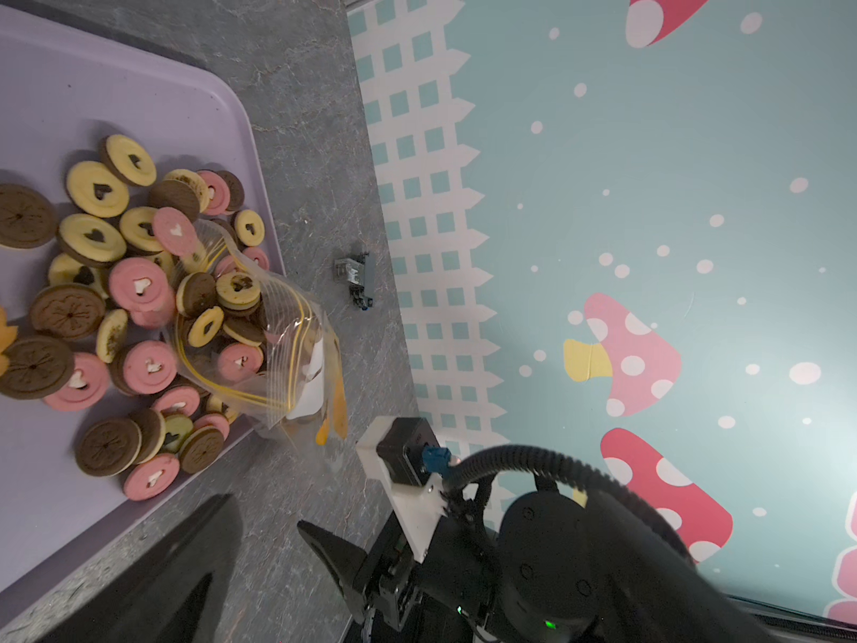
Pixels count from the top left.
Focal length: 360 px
Q: Is the ziploc bag at (292,396) beyond where the jaws end up after a 5.6 centimeters advance along their pointing direction? Yes or no?
A: yes
Q: For alignment with the lilac tray at (10,90), what lateral step should the arm take? [centimetres] Just the number. Positive means right.
A: -20.8
Q: Gripper needs to go left or right to reach the ziploc bag at (292,396)?
A: left
Q: Please tell me if, in the camera image, the end effector must shift up or down to be aimed at the lilac tray at (10,90).
A: up
